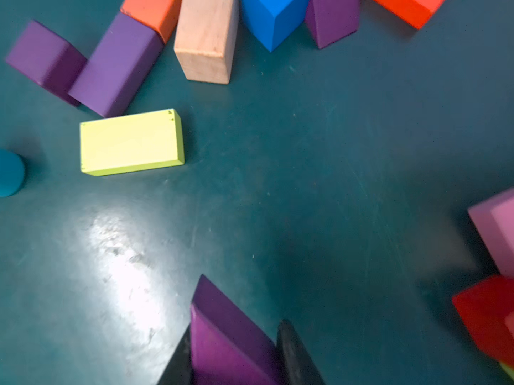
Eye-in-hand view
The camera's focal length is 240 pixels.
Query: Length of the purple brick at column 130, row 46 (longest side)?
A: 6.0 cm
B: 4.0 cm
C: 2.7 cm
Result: A
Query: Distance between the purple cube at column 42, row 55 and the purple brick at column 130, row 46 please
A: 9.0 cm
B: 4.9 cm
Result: B
